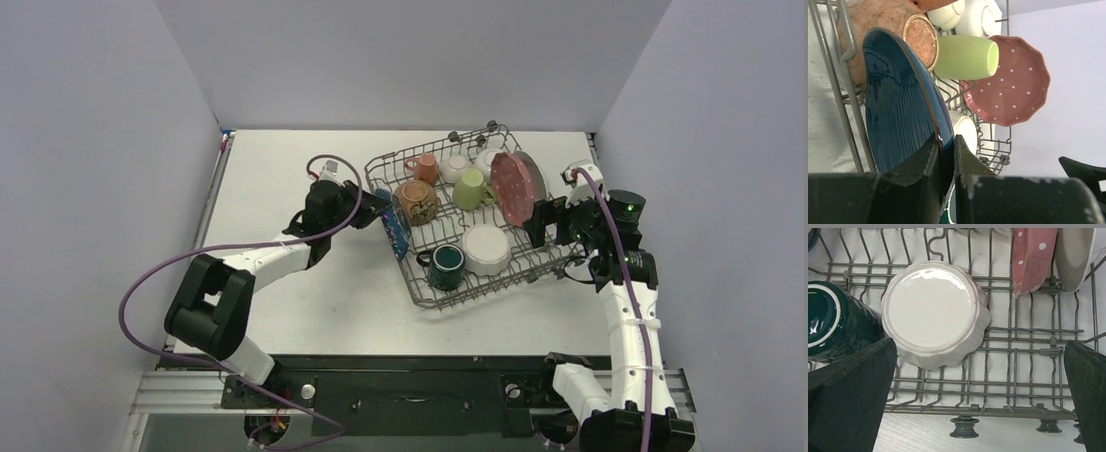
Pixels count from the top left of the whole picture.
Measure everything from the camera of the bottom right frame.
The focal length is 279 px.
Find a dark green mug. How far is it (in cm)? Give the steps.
Position in the image: (811, 319)
Edge pixels: (809, 361), (843, 292)
Size in the image = √((843 - 809)² + (361 - 292)²) = 77 px
Actual size ≈ 7.9 cm
Distance = focal length × actual size / size in the image = 279 × 7.9 / 77 = 28.6 cm
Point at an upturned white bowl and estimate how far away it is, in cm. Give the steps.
Position in the image: (936, 313)
Edge pixels: (923, 262), (947, 366)
Size in the image = √((947 - 923)² + (366 - 262)²) = 107 px
Actual size ≈ 13.1 cm
Distance = focal length × actual size / size in the image = 279 × 13.1 / 107 = 34.2 cm
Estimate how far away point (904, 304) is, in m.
0.330
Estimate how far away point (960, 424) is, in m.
0.271
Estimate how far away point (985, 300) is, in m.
0.373
